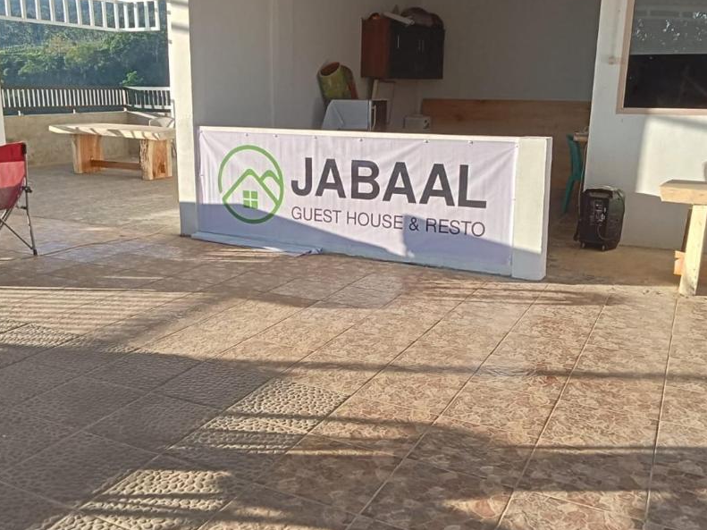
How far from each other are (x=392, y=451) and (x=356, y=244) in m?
3.32

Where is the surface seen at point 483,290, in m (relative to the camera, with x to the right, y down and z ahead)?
(0.91, 0.18, 5.08)

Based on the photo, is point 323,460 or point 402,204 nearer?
point 323,460

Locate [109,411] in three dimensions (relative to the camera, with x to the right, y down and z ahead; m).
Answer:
(-1.05, 0.63, 3.06)

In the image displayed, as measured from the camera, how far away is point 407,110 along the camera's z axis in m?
11.8

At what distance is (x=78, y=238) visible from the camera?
258 inches

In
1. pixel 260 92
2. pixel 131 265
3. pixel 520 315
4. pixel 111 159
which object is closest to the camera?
pixel 520 315

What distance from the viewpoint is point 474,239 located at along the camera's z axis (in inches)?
217

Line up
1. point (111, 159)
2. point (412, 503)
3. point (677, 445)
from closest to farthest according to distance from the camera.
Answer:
point (412, 503)
point (677, 445)
point (111, 159)

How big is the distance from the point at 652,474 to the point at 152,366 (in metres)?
2.30

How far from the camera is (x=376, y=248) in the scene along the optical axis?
233 inches

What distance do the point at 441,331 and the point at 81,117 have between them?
1114 centimetres

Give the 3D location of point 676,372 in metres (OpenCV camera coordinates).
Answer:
(1.61, 0.54, 3.68)

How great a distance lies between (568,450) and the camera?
284 cm

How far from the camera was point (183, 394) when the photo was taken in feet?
10.7

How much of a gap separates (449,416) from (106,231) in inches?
190

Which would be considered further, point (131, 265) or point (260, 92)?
point (260, 92)

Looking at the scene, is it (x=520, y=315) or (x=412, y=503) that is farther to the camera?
(x=520, y=315)

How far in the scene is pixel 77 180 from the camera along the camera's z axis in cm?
1057

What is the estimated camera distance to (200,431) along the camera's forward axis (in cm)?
293

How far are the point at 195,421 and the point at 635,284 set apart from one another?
359 cm

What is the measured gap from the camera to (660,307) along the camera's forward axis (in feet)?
15.7

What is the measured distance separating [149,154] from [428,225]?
20.3 feet
